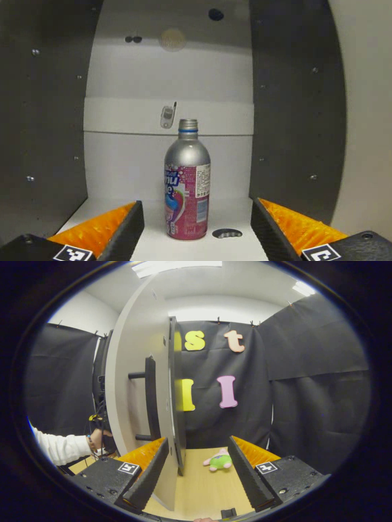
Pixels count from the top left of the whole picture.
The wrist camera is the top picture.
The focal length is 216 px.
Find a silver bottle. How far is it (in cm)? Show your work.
Pixel: (186, 181)
Opposite edges: (164, 179), (210, 179)
Size in the image = 210 - 164 = 46 px
Actual size: about 5.9 cm
Depth = focal length * actual size / size in the image = 216 * 5.9 / 46 = 27.7 cm
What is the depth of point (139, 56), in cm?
42.3
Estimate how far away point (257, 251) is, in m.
0.219
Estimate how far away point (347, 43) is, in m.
0.195
